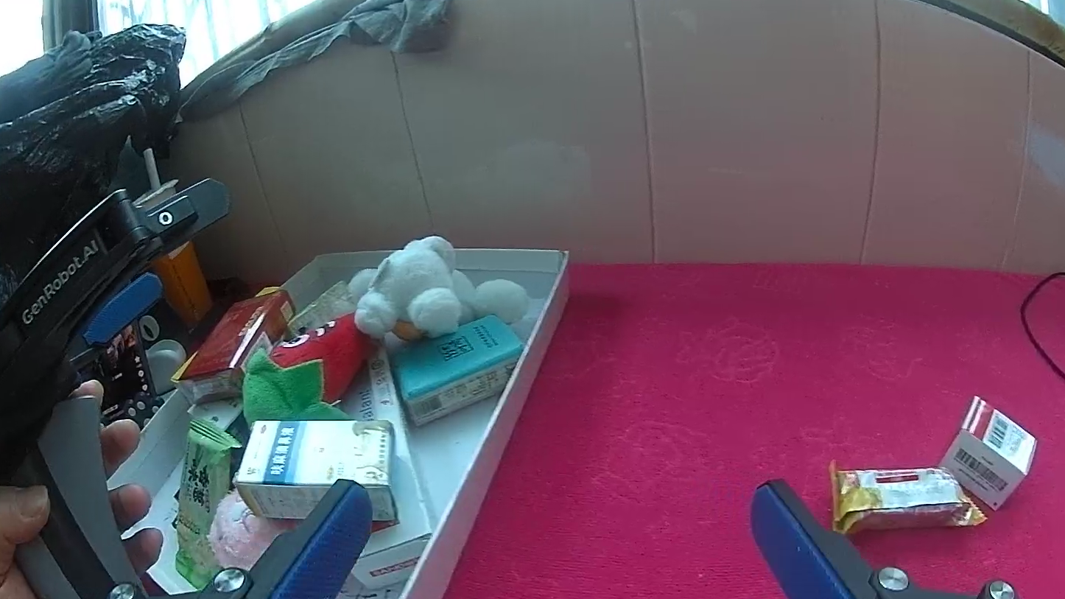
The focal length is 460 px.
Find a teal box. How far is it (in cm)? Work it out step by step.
Pixel: (460, 367)
Endpoints: (399, 391), (523, 343)
Apparent size = √((523 − 399)² + (391 − 343)²) = 133 px
Physical size ≈ 7.4 cm
Depth = focal length × physical size / apparent size = 460 × 7.4 / 133 = 25.6 cm
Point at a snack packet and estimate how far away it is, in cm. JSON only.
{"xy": [902, 499], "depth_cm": 14.7}
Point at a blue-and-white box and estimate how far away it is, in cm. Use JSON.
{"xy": [317, 463], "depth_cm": 15.9}
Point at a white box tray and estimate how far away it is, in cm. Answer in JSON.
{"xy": [545, 323], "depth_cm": 27.2}
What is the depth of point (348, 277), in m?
0.39
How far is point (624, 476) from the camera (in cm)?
21.6
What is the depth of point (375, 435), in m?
0.18
